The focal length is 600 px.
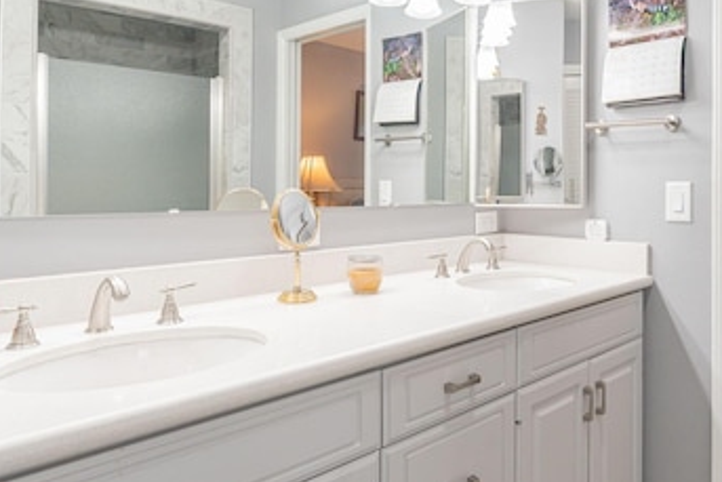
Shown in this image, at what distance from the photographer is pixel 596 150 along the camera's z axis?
200 cm

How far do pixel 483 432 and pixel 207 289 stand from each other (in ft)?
2.52

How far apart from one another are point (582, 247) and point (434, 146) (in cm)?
64

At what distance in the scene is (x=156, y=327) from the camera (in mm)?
1395

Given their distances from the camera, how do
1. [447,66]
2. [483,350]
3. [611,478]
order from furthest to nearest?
1. [447,66]
2. [611,478]
3. [483,350]

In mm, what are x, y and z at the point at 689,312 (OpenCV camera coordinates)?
(1043, 232, 1765)

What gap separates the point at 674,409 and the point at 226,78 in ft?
5.51

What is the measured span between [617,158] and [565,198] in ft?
0.78

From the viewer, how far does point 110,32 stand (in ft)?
4.84

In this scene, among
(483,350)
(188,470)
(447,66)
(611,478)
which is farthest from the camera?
(447,66)

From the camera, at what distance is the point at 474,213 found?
7.57ft

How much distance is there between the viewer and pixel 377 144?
1.95 m

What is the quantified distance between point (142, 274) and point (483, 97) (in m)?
1.31

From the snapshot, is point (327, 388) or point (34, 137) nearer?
point (327, 388)

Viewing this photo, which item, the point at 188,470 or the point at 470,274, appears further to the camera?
the point at 470,274

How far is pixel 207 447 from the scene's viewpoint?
0.99 meters

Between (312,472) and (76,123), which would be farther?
(76,123)

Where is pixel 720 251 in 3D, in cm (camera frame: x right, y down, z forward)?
(109, 4, 164)

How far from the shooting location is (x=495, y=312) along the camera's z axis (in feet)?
4.55

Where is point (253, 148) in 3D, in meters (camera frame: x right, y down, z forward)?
(-0.27, -0.25, 1.67)

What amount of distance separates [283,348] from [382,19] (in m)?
1.20

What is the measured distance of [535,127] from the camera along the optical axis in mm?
2135

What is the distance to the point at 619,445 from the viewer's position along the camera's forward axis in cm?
179
